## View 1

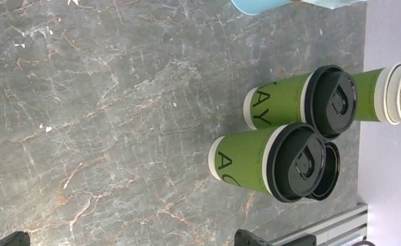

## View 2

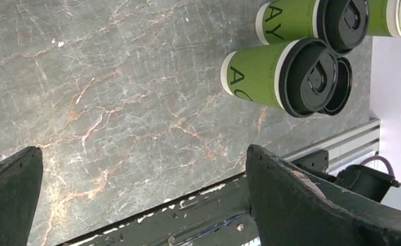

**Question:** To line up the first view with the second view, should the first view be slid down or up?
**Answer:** Up

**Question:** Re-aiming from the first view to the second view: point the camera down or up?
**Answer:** Down

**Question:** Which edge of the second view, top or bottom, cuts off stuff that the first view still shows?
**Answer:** Top

